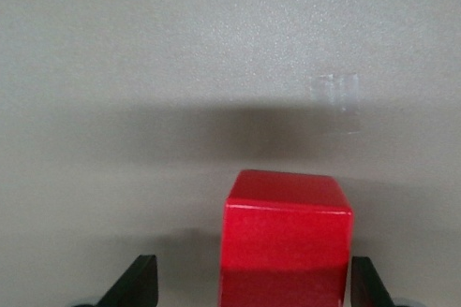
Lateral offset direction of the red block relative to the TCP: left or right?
right
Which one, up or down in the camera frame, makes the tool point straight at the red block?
up
